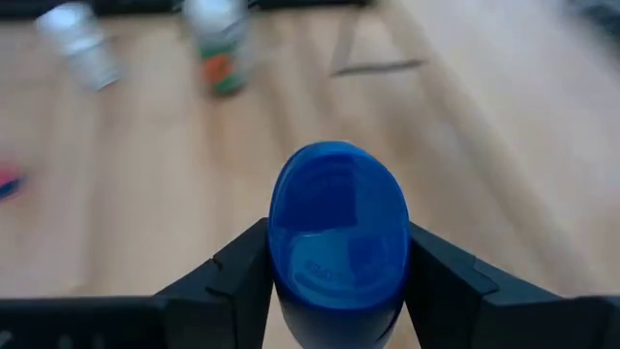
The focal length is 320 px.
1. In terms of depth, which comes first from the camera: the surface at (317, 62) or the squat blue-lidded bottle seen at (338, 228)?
the squat blue-lidded bottle seen at (338, 228)
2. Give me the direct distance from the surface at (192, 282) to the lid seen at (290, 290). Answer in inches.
approx. 1.1 inches
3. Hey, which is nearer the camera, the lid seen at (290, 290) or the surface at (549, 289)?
the lid seen at (290, 290)
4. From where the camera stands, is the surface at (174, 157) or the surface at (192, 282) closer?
the surface at (192, 282)
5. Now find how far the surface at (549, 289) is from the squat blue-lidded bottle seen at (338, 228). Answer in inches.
approx. 14.3 inches
